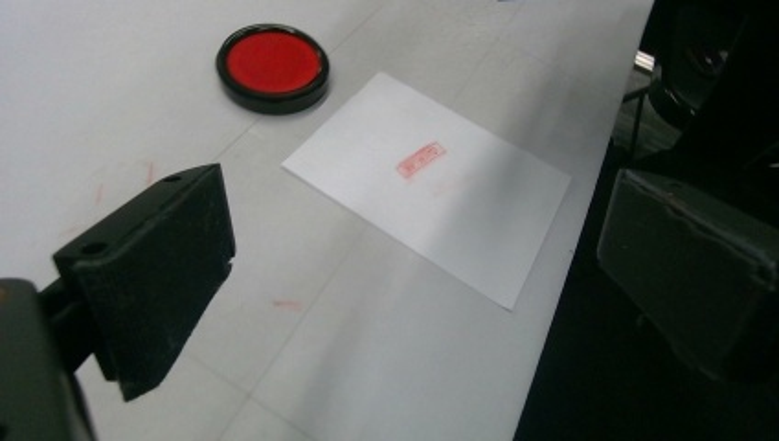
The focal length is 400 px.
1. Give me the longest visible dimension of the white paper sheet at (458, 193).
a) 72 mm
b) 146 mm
b) 146 mm
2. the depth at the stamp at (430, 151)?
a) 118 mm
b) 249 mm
b) 249 mm
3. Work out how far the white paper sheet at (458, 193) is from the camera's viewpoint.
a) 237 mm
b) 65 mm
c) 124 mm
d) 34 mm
a) 237 mm
